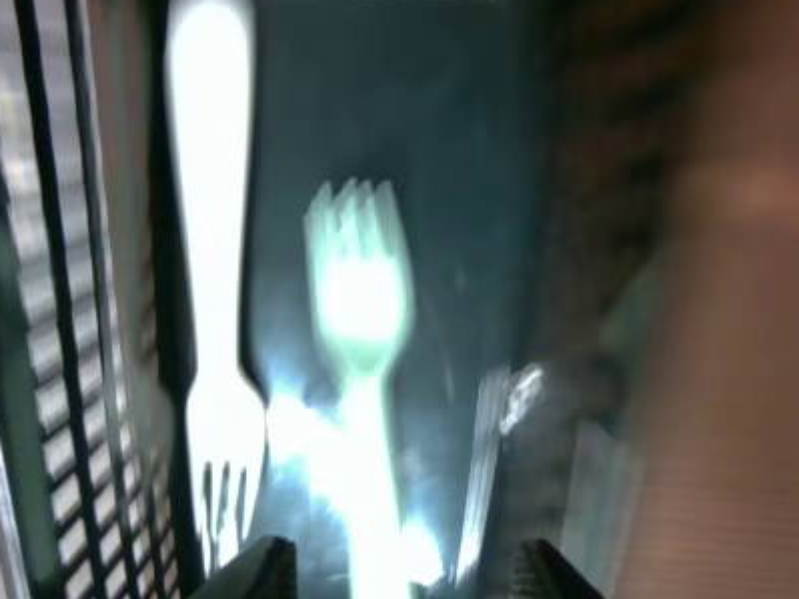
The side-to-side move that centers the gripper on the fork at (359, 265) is 13 millimetres left.
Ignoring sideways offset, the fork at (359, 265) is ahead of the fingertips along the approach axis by 114 millimetres.
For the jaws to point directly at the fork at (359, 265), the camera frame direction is up.
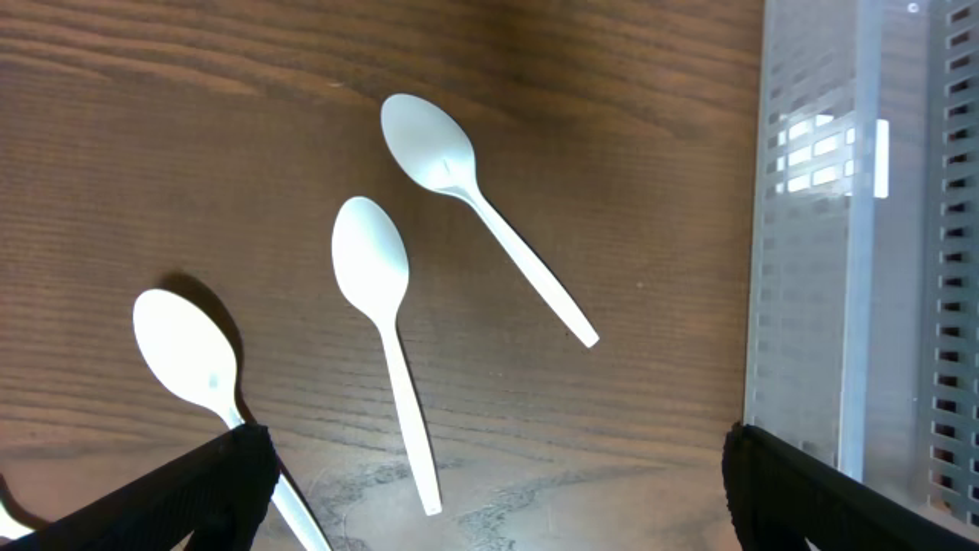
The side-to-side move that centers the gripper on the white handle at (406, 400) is 45 millimetres left.
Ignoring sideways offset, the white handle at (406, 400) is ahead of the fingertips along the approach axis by 133 millimetres.
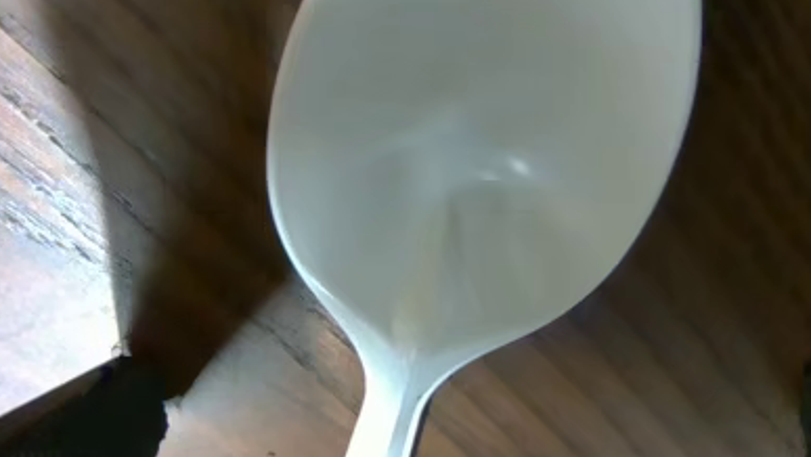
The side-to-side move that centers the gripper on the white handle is 10 millimetres left.
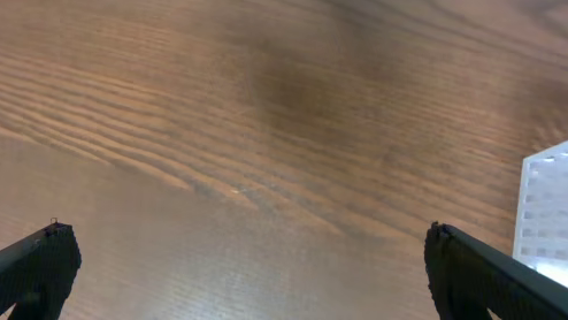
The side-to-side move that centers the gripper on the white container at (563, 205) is 210 millimetres right.
